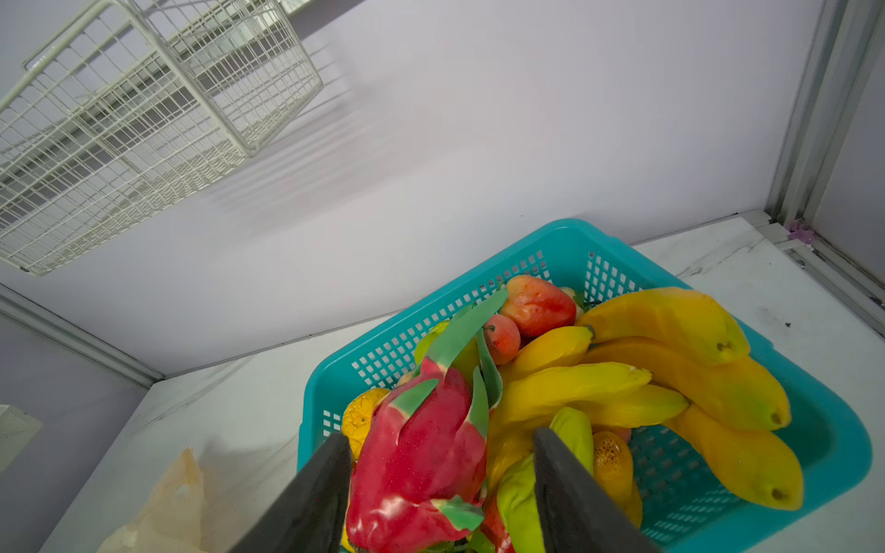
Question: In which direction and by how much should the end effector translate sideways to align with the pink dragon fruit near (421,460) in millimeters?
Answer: left 8 millimeters

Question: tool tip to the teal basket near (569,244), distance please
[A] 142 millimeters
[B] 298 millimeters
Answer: [B]

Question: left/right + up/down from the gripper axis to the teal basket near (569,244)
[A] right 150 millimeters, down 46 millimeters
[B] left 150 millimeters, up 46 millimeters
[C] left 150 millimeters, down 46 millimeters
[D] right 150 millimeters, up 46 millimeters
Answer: [A]

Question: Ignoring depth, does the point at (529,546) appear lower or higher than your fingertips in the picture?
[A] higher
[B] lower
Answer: [B]

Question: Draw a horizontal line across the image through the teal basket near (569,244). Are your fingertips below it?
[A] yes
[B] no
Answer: [A]

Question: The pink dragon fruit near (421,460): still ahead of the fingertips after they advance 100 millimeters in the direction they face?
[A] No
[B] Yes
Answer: [A]

